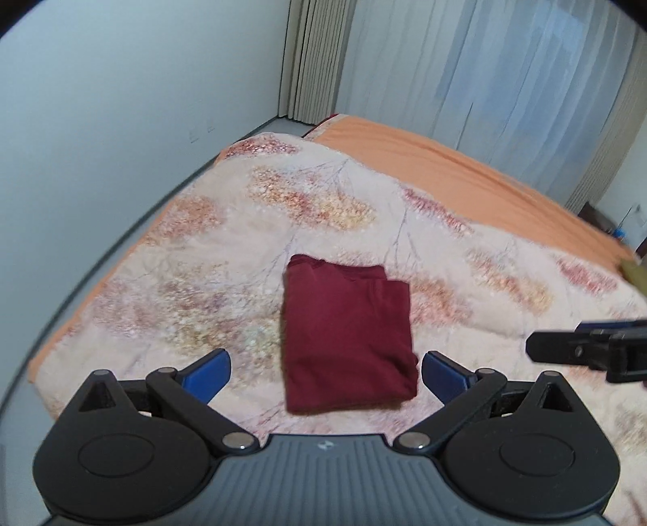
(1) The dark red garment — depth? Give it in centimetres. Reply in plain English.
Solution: Measured from the camera, the dark red garment is 46.2 cm away.
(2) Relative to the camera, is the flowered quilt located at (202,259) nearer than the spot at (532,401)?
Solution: Nope
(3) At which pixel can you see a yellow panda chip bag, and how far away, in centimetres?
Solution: This photo doesn't show any yellow panda chip bag.
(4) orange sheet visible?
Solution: Yep
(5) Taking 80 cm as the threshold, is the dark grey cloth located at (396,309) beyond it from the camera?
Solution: I can't see the dark grey cloth here.
